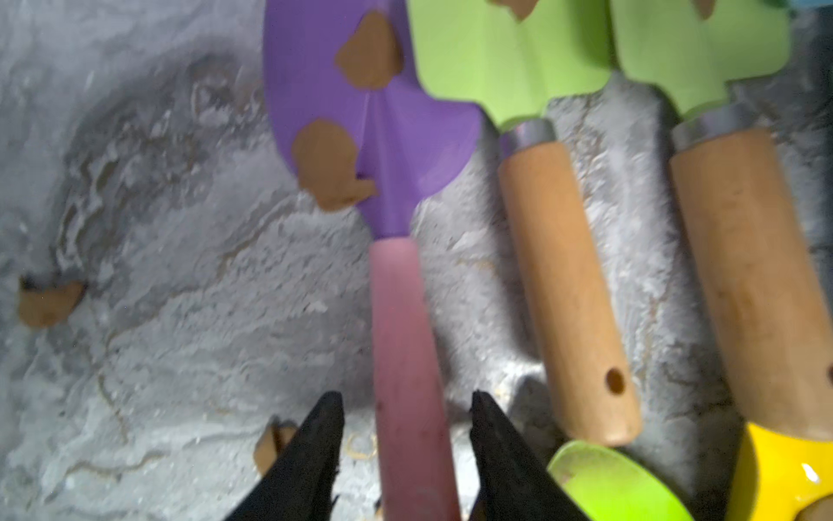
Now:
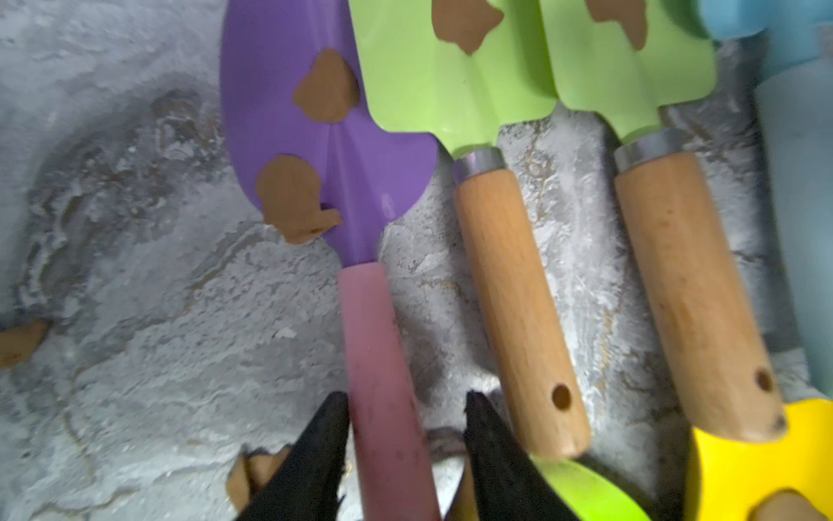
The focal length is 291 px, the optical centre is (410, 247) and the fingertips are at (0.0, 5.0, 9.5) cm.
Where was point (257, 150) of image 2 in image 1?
[296, 116]
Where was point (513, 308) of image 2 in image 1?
[567, 286]
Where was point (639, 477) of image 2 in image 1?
[677, 472]
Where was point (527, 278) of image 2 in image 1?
[581, 256]
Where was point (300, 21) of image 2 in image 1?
out of view
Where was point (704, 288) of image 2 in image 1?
[772, 275]
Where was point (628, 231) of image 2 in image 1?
[683, 214]
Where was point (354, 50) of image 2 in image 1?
[403, 11]
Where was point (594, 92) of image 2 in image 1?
[658, 62]
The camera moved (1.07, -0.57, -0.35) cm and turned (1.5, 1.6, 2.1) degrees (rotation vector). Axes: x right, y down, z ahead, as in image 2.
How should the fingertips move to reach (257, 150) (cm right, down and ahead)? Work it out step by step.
Same point in image 1: (296, 116)
Lens distortion: small
Corrected for the turn = (296, 116) rotated by (-1.5, -1.6, -2.1) degrees = (283, 128)
Parallax in x = 283 − 257 = 26 px
Pixels from centre = 283 − 410 = -127 px
Depth = (focal length × move right − pixels from centre × move ahead) / parallax = (291 × 1.07 − (-127) × (-0.35)) / 26 = (311.37 − 44.45) / 26 = 266.92 / 26 = 10.3 cm
Right of the camera ≈ -5.4 cm
Down from the camera ≈ -3.2 cm
From the fingertips = (right, down, depth) − fingertips = (-5.4, -3.2, 10.3) − (0.0, 5.0, 9.5) = (-5.4, -8.2, 0.8) cm
If I closed now, would that point be between the fingertips? no
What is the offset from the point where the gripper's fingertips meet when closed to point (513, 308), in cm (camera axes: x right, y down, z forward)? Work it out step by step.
Same point in image 1: (567, 286)
Lens distortion: small
Corrected for the turn = (567, 286) rotated by (-1.5, -1.6, -2.1) degrees = (559, 288)
Parallax in x = 559 − 513 = 46 px
Pixels from centre = 559 − 410 = 149 px
Depth = (focal length × move right − pixels from centre × move ahead) / parallax = (291 × 1.07 − 149 × (-0.35)) / 46 = (311.37 − (-52.15)) / 46 = 363.52 / 46 = 7.9 cm
Right of the camera = (x − centre x) × depth / focal length = (513 − 410) × 7.9 / 291 = 2.8 cm
Down from the camera = (y − centre y) × depth / focal length = (308 − 247) × 7.9 / 291 = 1.7 cm
From the fingertips = (right, down, depth) − fingertips = (2.8, 1.7, 7.9) − (0.0, 5.0, 9.5) = (2.8, -3.3, -1.6) cm
If I closed now, would that point be between the fingertips? no
